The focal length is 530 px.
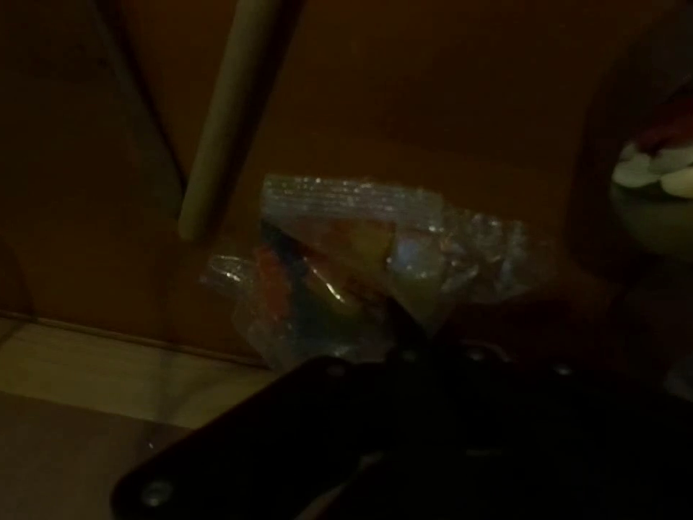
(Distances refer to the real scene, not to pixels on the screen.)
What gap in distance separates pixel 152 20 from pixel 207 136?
0.132ft

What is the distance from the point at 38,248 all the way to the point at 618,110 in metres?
0.244

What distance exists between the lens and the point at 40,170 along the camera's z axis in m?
0.212

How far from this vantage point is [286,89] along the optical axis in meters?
0.176

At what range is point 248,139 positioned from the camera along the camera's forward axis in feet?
0.626

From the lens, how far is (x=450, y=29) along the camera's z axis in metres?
0.157

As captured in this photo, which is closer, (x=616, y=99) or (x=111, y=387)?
(x=616, y=99)

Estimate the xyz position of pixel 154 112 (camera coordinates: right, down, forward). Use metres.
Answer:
(-0.069, -0.053, 0.188)

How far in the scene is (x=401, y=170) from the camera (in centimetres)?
19.2

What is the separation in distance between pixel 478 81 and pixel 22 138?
0.172 m

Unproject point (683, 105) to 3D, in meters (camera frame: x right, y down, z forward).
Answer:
(0.095, -0.044, 0.155)

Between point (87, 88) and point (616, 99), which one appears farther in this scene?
point (87, 88)

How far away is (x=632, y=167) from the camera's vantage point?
17.0 cm

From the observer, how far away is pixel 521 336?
0.247 m

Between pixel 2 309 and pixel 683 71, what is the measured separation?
1.041 feet

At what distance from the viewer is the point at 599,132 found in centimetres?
16.1

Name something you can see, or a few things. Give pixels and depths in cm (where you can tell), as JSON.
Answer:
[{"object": "clear plastic bag", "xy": [346, 282]}, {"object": "wooden spoon", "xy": [227, 120], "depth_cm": 18.1}]

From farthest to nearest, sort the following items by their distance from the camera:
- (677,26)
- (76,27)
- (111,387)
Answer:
(111,387), (76,27), (677,26)
